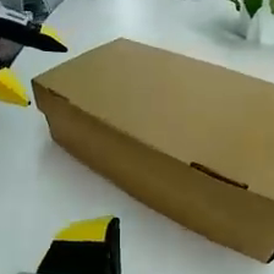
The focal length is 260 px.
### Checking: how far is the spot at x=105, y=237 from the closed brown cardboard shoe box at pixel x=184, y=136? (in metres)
0.108 meters

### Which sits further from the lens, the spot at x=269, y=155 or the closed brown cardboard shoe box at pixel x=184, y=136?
the closed brown cardboard shoe box at pixel x=184, y=136

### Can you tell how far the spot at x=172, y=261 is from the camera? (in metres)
0.203 meters

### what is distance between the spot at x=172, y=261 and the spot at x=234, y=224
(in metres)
0.067 meters

